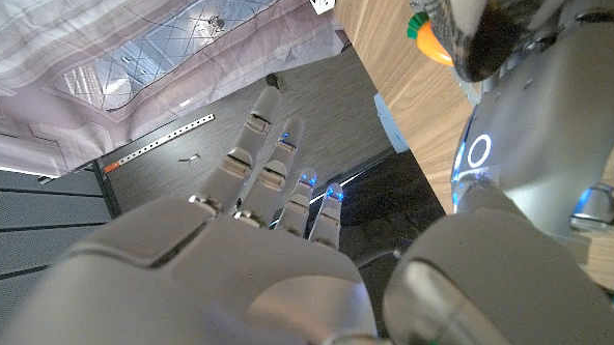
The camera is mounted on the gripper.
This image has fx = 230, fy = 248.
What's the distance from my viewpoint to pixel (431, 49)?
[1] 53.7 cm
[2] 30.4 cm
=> [2]
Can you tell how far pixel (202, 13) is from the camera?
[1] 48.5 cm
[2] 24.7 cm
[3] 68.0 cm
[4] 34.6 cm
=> [1]
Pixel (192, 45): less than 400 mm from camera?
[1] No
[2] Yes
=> [1]
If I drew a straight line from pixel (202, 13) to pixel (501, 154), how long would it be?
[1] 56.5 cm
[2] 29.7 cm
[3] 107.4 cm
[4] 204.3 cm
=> [1]
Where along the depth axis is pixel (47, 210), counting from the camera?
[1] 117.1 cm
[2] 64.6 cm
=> [1]
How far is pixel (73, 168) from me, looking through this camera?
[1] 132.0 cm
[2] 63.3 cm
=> [2]
